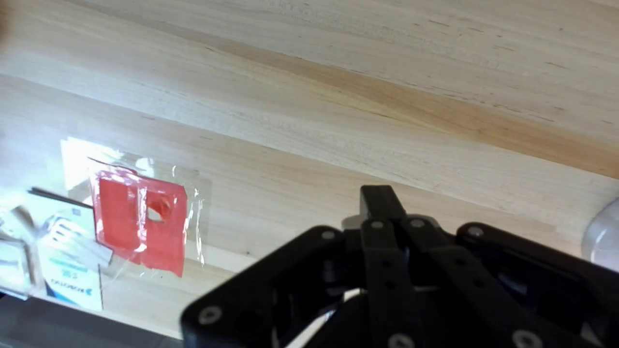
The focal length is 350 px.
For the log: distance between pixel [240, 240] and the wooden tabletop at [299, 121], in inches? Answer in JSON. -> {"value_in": 7.3}
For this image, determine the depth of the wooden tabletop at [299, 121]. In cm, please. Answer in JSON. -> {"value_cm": 36.5}
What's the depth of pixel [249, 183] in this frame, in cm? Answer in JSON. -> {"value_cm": 41.1}
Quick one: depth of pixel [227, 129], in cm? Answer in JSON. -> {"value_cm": 38.3}
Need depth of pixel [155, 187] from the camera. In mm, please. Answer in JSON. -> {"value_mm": 437}
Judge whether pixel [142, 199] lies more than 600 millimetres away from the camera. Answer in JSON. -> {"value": false}
